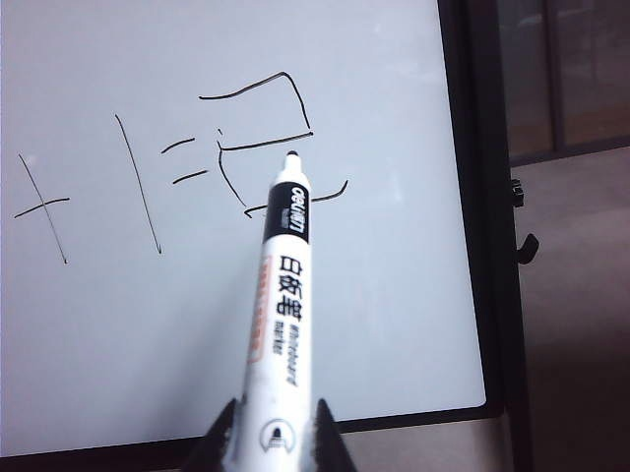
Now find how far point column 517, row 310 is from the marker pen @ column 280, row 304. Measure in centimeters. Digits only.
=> 34.7
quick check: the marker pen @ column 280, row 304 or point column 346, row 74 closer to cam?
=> marker pen @ column 280, row 304
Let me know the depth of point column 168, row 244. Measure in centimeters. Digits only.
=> 41.7
